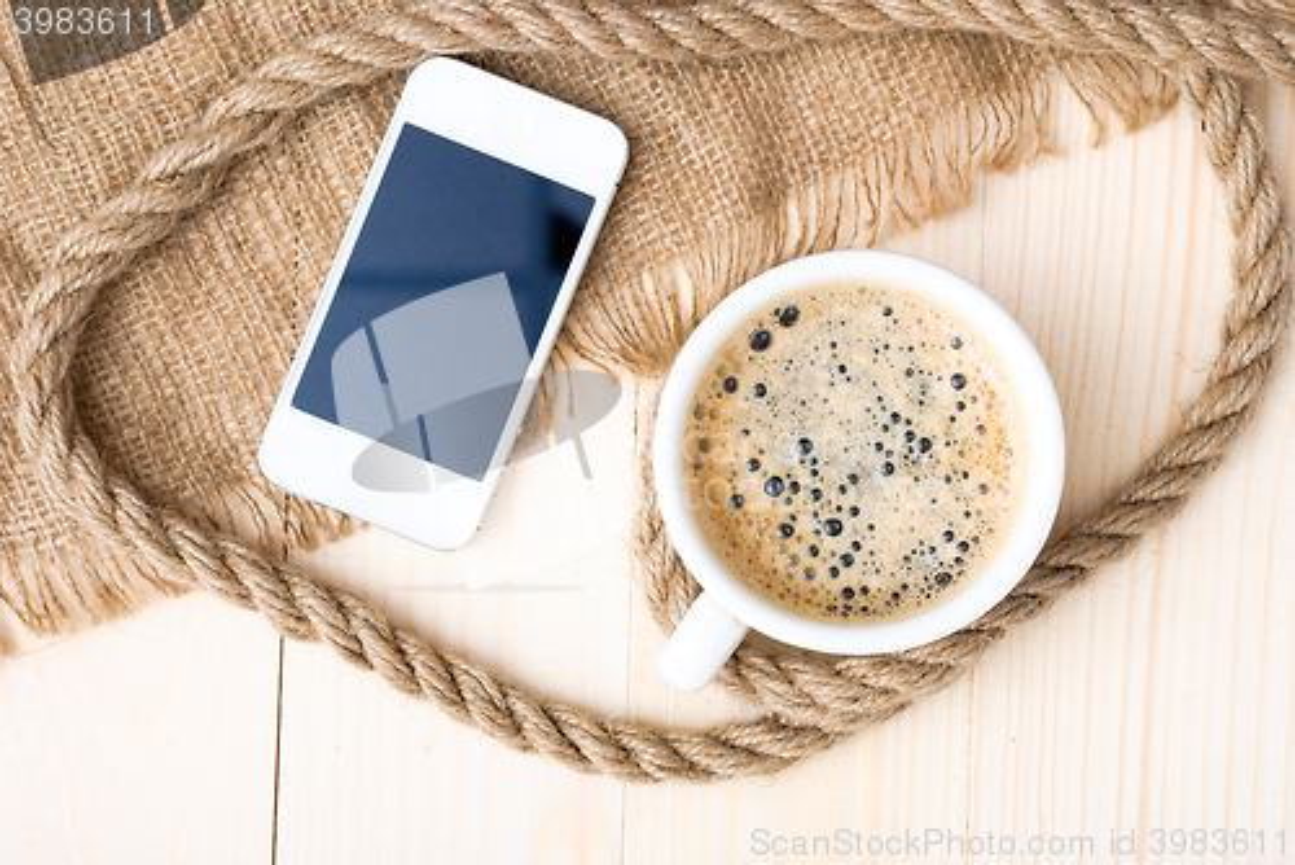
Estimate depth: the white smartphone at pixel [441, 304]. I need it in meters. Answer in a sentence.

That's 0.357 meters.

What's the range from the camera to the cup handle at pixel [700, 646] in meters? Tell me briefly.

Close to 0.326 meters.

What's the distance to the phone screen at pixel [444, 301] from the camera position in meters? Tell me briefly.

Close to 0.357 meters.

The white coffee cup at pixel [773, 620] further away than the spot at [498, 669]?

no

Estimate the true distance between the white smartphone at pixel [441, 304] and the spot at [337, 739]. I need it in meters. Tell me briefly.

Around 0.116 meters.

What's the distance to the spot at [337, 739] from the camera position in meters? Tell me briefly.

Approximately 0.367 meters.

What's the distance from my viewpoint to the spot at [1109, 265] in meters? Tell me briefly.

Maybe 0.363 meters.

